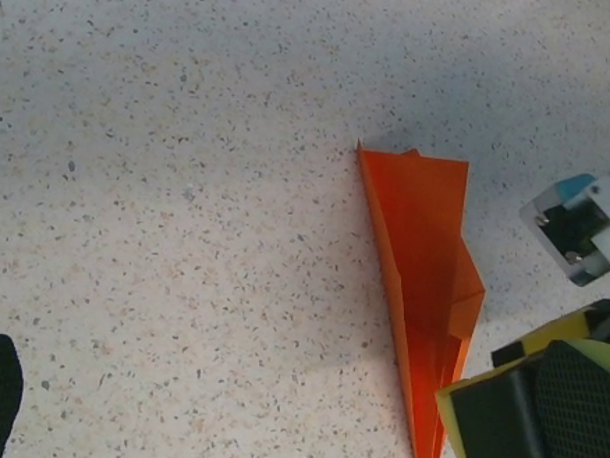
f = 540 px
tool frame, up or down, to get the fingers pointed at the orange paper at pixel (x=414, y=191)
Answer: down
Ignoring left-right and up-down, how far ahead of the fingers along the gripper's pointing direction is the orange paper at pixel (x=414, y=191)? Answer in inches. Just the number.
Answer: 9.8
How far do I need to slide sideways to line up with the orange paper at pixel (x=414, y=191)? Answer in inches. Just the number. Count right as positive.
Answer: +3.5
